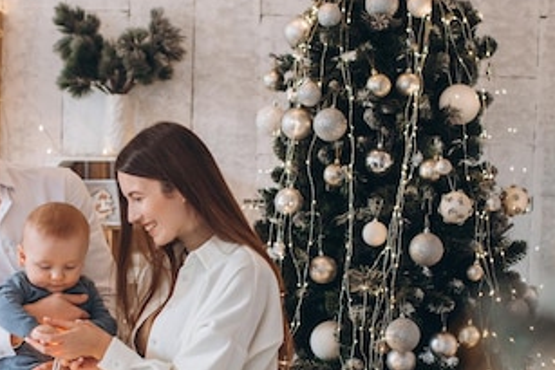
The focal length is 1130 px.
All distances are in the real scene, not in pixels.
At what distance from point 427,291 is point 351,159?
17.2 inches

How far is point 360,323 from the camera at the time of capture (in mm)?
3222

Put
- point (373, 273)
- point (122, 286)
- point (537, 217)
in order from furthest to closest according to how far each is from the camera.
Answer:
point (537, 217) → point (373, 273) → point (122, 286)

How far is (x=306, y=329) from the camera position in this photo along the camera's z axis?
3.32 m

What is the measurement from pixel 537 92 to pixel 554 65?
0.11 metres

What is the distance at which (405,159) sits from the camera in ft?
10.5

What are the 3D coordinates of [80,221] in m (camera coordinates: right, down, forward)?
(-0.41, 0.08, 2.34)

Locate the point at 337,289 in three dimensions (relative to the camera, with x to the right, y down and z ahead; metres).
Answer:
(0.17, 0.31, 3.28)

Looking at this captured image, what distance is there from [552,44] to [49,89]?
1.92 metres

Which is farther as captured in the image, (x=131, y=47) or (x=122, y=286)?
(x=131, y=47)

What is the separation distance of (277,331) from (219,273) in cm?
17

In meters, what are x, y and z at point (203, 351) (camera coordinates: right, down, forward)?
(-0.14, 0.32, 2.18)

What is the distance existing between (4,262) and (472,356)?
1.44 meters

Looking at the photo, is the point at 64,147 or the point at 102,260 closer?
the point at 102,260

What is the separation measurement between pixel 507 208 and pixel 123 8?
1843mm

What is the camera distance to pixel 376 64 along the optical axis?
332cm

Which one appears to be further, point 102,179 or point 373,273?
point 102,179

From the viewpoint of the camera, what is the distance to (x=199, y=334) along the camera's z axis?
2206 millimetres

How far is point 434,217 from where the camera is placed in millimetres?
3263

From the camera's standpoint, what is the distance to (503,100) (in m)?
4.21

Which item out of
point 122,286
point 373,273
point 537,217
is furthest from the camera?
point 537,217

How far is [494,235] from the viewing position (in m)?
3.29

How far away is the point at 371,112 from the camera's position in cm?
328
